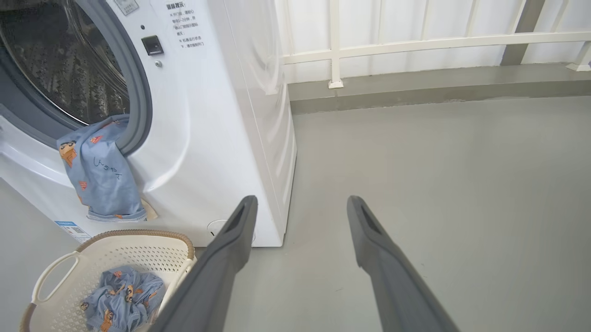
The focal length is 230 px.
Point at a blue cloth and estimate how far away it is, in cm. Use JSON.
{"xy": [95, 163], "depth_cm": 38.2}
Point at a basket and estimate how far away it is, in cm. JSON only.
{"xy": [157, 251], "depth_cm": 49.5}
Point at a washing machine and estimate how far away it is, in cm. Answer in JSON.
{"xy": [167, 61], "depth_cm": 28.6}
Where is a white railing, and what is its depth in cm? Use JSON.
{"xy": [333, 54], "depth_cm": 98.5}
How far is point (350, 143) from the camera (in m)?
0.837
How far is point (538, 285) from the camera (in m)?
0.387
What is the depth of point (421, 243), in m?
0.493
